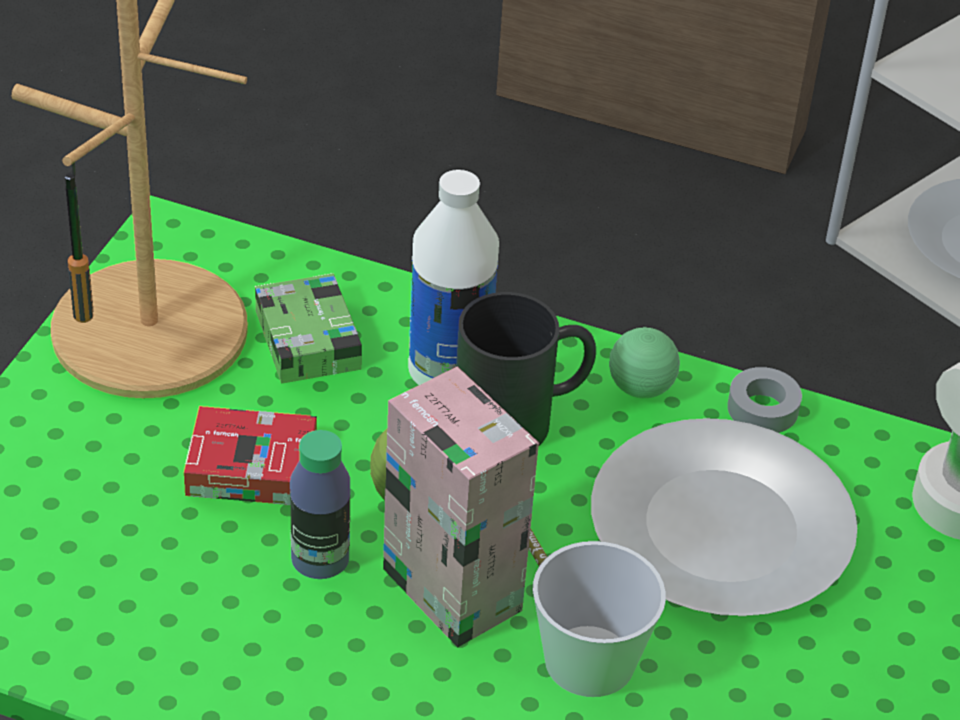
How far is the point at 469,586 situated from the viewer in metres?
1.541

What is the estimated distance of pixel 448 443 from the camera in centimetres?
148.3

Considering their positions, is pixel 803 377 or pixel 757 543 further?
pixel 803 377

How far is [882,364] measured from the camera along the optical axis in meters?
2.751

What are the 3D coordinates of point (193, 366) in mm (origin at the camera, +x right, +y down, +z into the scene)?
(-229, 5, 1759)

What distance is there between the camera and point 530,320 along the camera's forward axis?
171.6 centimetres

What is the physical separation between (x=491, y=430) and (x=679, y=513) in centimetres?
24.8

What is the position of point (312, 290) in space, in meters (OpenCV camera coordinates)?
(-0.137, -0.057, 1.810)

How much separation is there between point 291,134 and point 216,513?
1.431 meters

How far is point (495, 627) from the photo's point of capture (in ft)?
5.239

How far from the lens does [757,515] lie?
1685 millimetres

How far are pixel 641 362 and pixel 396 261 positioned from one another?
1140 mm

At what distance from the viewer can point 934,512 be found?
65.98 inches

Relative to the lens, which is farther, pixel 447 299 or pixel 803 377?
pixel 803 377

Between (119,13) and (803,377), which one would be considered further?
(803,377)

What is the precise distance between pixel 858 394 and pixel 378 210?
0.679 meters

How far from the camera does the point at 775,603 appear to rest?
5.270 ft
